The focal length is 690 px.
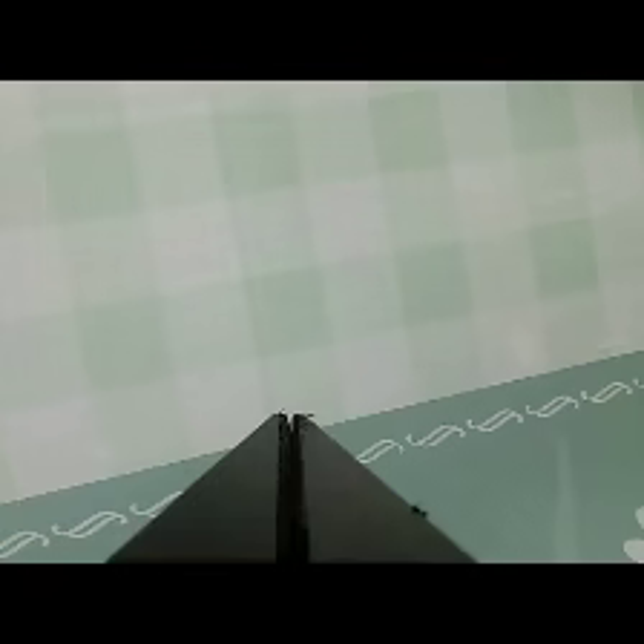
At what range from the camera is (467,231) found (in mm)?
360

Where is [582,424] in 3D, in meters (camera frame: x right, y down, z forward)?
(0.155, 0.050, 0.379)

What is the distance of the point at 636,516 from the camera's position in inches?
15.28

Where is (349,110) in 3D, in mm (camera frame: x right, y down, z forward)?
(24, -110, 342)

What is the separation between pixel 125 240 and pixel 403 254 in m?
0.137

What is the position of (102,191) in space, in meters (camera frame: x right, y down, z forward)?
(-0.090, -0.064, 0.313)

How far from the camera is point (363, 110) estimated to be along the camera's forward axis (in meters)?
0.344

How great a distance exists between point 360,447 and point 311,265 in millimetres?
94

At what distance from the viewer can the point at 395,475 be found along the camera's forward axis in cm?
35.2

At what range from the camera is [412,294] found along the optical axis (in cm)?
35.2

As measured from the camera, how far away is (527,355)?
37.0 cm

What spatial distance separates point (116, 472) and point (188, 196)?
13.2cm

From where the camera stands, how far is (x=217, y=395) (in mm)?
328

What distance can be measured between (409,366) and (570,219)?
0.123 metres

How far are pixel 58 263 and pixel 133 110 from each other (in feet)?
0.255

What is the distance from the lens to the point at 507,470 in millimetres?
368

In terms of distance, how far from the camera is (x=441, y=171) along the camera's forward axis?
1.167ft

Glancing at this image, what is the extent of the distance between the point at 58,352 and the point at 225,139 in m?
0.125
